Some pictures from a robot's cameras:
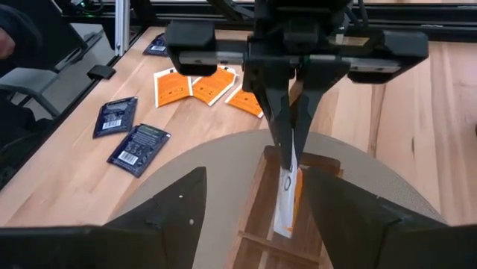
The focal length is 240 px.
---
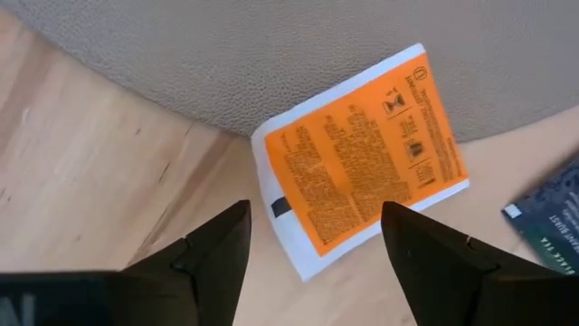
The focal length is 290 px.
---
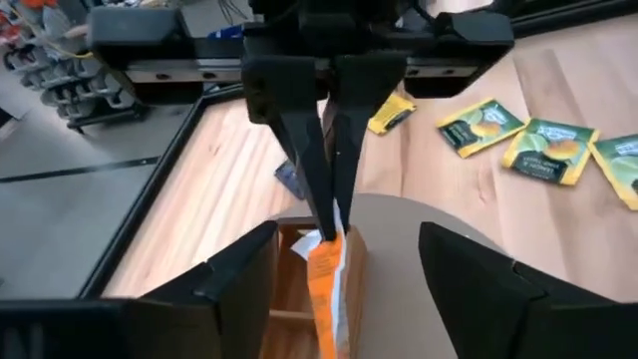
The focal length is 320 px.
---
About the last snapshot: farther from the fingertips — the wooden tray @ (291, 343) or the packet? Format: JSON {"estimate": "packet"}
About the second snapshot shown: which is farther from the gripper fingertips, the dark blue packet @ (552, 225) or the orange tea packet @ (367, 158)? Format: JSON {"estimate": "dark blue packet"}
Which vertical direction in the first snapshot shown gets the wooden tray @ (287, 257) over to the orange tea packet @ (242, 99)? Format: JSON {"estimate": "up"}
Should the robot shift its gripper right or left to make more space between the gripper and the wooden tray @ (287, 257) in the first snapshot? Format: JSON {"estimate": "left"}
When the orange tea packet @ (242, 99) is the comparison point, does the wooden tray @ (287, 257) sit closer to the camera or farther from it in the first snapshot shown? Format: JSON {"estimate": "closer"}
